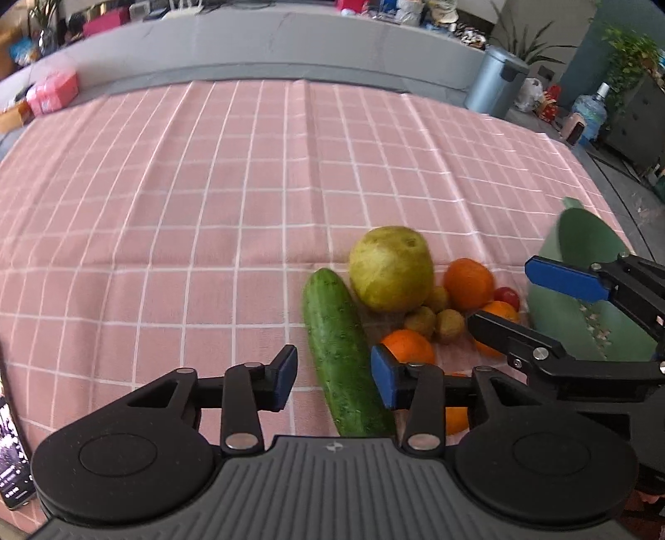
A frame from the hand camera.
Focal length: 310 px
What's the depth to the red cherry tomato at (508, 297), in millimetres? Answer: 240 millimetres.
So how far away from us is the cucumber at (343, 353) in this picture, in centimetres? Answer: 18.4 centimetres.
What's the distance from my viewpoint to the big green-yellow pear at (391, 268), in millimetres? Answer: 192 millimetres.
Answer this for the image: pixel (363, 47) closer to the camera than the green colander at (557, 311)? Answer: No.
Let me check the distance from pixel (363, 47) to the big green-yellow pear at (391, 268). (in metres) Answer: 1.561 metres.
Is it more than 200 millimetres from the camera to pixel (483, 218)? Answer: Yes.
